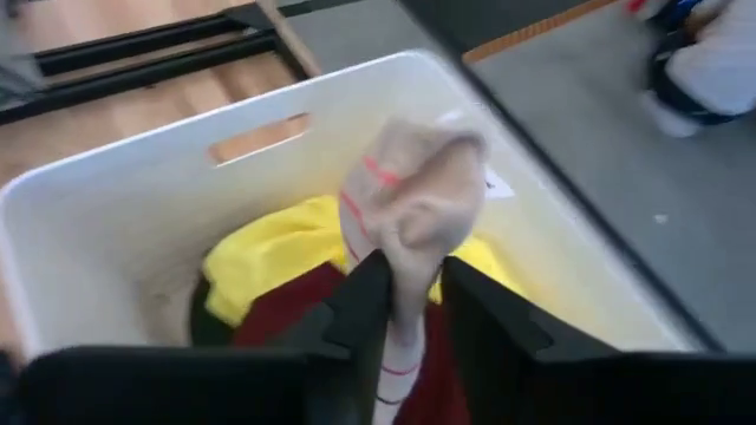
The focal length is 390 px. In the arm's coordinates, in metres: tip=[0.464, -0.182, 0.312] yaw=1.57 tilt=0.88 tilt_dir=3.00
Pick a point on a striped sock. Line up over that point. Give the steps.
Striped sock: at (412, 194)
Where the gripper would land: (414, 278)
Offset right in the picture ≈ -0.003 m
Offset up in the picture ≈ 0.019 m
Picture right, in the arm's axes = (cos(yaw), sin(yaw)) = (cos(1.57), sin(1.57)) = (0.001, 1.000)
Picture up, in the arm's axes = (-sin(yaw), cos(yaw)) = (-1.000, 0.001)
Move = offset right × picture right + offset up × picture up = -0.003 × (0.001, 1.000) + 0.019 × (-1.000, 0.001) = (-0.019, -0.003) m
Target = tip + move = (0.464, -0.182) + (-0.019, -0.003) = (0.445, -0.185) m
Length of the move = √((-0.019)² + (-0.003)²) = 0.019 m
Lined up before moving (within 0.02 m)? 0.019 < 0.02, so yes
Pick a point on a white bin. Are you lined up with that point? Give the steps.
White bin: at (106, 202)
Where the gripper would land: (414, 278)
Offset right in the picture ≈ -0.162 m
Offset up in the picture ≈ 0.085 m
Picture right, in the arm's axes = (cos(yaw), sin(yaw)) = (cos(1.57), sin(1.57)) = (0.001, 1.000)
Picture up, in the arm's axes = (-sin(yaw), cos(yaw)) = (-1.000, 0.001)
Move = offset right × picture right + offset up × picture up = -0.162 × (0.001, 1.000) + 0.085 × (-1.000, 0.001) = (-0.085, -0.162) m
Target = tip + move = (0.464, -0.182) + (-0.085, -0.162) = (0.379, -0.344) m
Length of the move = √((-0.085)² + (-0.162)²) = 0.183 m
Lined up (within 0.02 m)? 0.183 ≥ 0.02, so no
